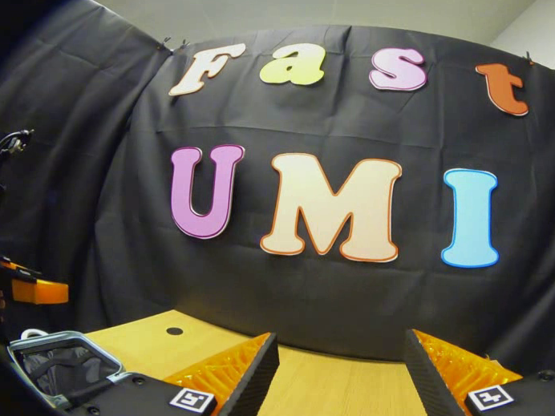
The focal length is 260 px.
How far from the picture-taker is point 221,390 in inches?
3.35

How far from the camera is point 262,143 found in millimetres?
759

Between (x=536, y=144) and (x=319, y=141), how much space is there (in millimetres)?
726

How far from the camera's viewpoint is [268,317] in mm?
683

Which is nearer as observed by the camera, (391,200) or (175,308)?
(391,200)

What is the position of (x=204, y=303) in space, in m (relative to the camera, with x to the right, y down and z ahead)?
(-0.251, 0.333, 0.757)

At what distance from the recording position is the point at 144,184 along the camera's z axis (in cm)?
86.6

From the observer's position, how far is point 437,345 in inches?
4.11

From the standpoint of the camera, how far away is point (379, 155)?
0.670 meters

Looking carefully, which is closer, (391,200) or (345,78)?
(391,200)

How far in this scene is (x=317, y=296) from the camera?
646 millimetres

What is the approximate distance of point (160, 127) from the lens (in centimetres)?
90.8

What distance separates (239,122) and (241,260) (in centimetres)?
48.7

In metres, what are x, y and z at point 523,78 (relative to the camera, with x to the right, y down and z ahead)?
(0.870, -0.614, 0.518)

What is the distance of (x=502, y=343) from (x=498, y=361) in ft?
0.276

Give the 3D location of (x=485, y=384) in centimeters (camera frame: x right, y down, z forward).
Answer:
(7.9, 8.5, 5.5)

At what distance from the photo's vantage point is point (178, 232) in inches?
30.99

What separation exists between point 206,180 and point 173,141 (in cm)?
25.6

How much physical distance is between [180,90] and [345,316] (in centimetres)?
111.7

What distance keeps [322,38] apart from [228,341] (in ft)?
4.088

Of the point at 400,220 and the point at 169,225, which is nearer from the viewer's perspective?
the point at 400,220
